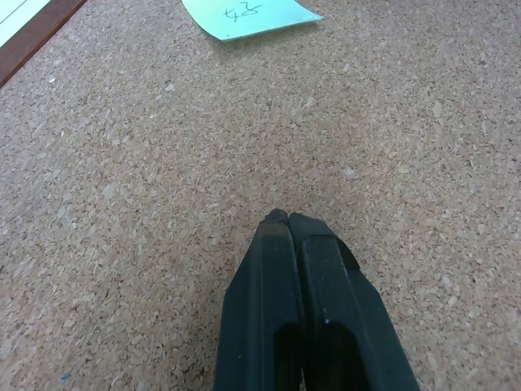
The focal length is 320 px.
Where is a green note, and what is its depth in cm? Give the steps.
Pixel: (229, 19)
Edges: (194, 20), (317, 20)
Apparent size = 317 − 194 = 123 px
Actual size ≈ 6.2 cm
Depth = focal length × actual size / apparent size = 320 × 6.2 / 123 = 16.1 cm
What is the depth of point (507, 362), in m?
0.08
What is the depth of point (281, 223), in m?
0.09
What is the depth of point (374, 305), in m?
0.06
